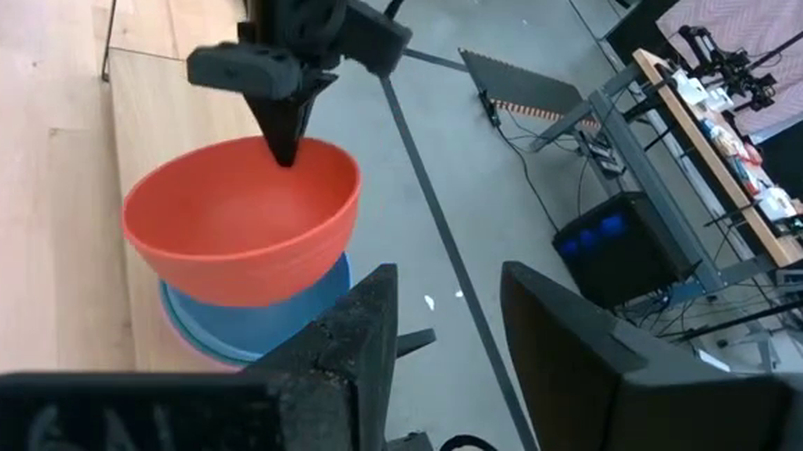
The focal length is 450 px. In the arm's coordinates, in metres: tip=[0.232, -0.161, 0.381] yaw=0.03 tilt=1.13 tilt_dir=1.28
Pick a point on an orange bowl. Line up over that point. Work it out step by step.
Orange bowl: pixel (240, 222)
Spot straight below the gripper: below the image
Gap right in the image: about -0.011 m
Gap up in the image: about 0.162 m
Image right, in the arm's axes = (cos(yaw), sin(yaw)) = (cos(0.03), sin(0.03)) = (1.000, 0.030)
Image up, in the arm's axes = (-sin(yaw), cos(yaw)) = (-0.030, 1.000)
Move = gap right * image right + gap up * image up = -0.011 * (1.000, 0.030) + 0.162 * (-0.030, 1.000) = (-0.016, 0.162) m
New position = tip + move = (0.232, -0.161) + (-0.016, 0.162) = (0.216, 0.001) m
Distance to move = sqrt((-0.016)^2 + 0.162^2) = 0.163 m
Lined up before moving (within 0.02 m)? 0.163 >= 0.02, so no
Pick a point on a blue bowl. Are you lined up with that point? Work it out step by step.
Blue bowl: pixel (233, 333)
Spot straight below the gripper: below the image
Gap right in the image: about 0.008 m
Gap up in the image: about 0.079 m
Image right, in the arm's axes = (cos(yaw), sin(yaw)) = (cos(0.03), sin(0.03)) = (1.000, 0.030)
Image up, in the arm's axes = (-sin(yaw), cos(yaw)) = (-0.030, 1.000)
Move = gap right * image right + gap up * image up = 0.008 * (1.000, 0.030) + 0.079 * (-0.030, 1.000) = (0.006, 0.079) m
New position = tip + move = (0.232, -0.161) + (0.006, 0.079) = (0.238, -0.082) m
Distance to move = sqrt(0.006^2 + 0.079^2) = 0.079 m
Lined up (within 0.02 m)? 0.079 >= 0.02, so no
